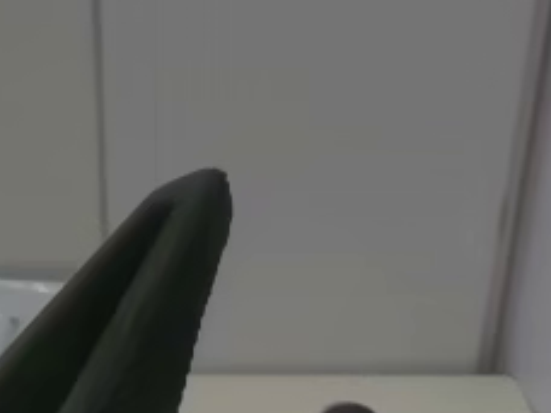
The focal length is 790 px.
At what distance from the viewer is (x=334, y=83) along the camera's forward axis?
2.553 ft

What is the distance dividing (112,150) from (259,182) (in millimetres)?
139

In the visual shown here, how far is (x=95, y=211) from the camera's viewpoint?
817 millimetres

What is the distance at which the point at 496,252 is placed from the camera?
843 mm

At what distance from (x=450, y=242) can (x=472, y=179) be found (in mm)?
74

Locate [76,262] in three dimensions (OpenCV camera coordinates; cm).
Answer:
(-18.8, 5.6, 83.4)

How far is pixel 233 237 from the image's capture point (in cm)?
83.0

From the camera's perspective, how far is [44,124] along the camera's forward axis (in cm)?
79.0

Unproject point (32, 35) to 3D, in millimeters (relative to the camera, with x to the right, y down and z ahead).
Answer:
(-206, -151, 763)

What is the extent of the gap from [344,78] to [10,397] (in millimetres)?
708

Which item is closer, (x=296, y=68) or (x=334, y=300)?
(x=296, y=68)

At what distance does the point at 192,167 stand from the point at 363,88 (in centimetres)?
18.4

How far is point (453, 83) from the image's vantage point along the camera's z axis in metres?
0.78

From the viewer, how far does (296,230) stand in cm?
82.8

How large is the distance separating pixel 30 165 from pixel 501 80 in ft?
1.51

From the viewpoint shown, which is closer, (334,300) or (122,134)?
(122,134)

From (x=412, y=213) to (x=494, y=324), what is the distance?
0.570 ft

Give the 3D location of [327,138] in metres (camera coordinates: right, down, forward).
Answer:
(0.055, -0.067, 0.796)

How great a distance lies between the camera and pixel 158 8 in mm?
754

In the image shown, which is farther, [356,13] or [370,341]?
[370,341]

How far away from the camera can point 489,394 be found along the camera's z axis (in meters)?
0.84
